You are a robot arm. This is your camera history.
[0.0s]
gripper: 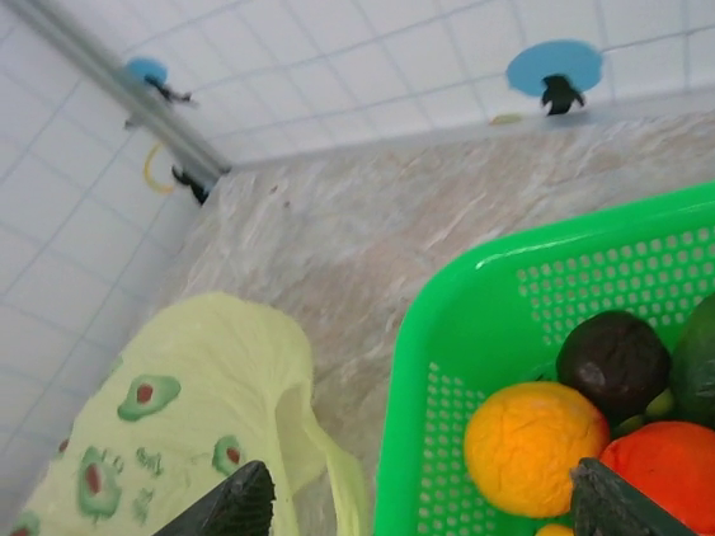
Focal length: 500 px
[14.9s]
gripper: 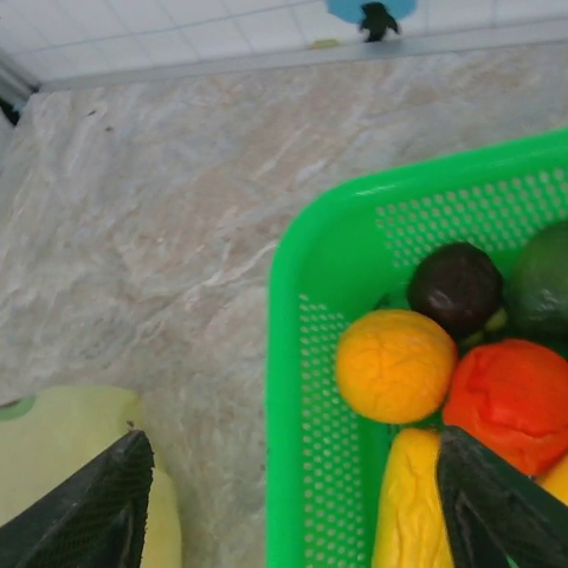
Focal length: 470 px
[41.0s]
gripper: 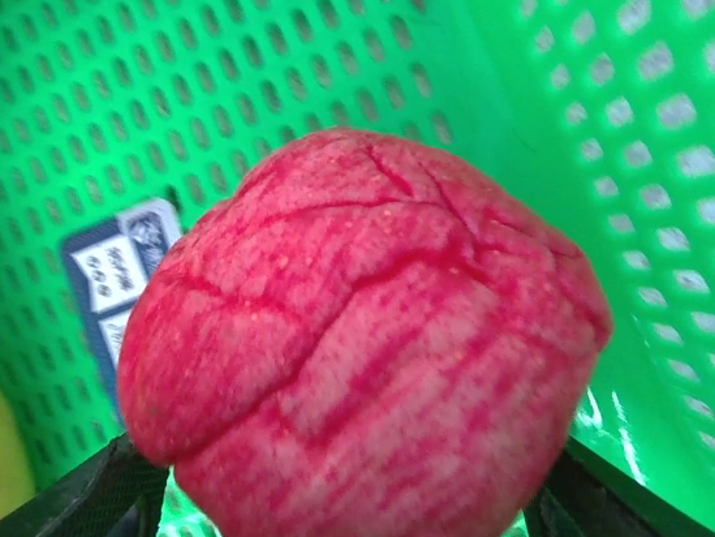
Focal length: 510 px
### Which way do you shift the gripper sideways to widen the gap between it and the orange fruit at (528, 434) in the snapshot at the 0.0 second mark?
left

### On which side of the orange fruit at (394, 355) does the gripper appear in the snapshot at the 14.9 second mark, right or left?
left

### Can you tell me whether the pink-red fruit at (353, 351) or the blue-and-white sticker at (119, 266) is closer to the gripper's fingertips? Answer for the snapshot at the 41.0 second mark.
pink-red fruit

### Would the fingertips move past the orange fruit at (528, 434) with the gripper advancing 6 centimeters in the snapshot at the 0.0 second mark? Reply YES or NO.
NO

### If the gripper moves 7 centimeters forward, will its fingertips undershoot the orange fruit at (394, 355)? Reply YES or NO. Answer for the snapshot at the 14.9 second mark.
YES

